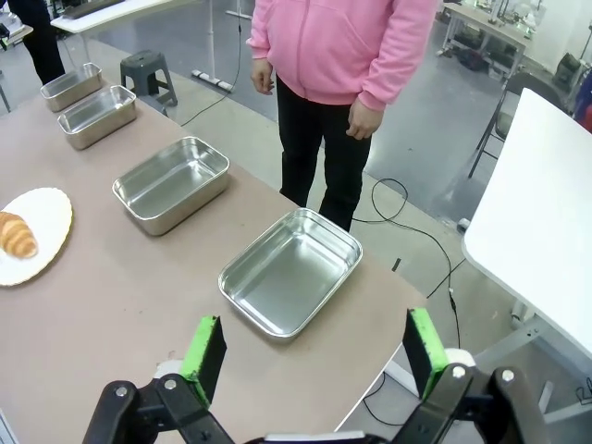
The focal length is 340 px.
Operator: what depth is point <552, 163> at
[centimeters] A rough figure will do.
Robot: Roughly 78 centimeters from the viewpoint.
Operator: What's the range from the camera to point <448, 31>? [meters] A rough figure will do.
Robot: Approximately 3.47 meters.
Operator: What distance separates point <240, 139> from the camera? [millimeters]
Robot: 2107 millimeters from the camera.
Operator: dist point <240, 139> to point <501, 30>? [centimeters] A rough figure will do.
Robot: approx 323 centimeters
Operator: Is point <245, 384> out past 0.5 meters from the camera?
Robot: no
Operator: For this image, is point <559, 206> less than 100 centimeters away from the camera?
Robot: yes
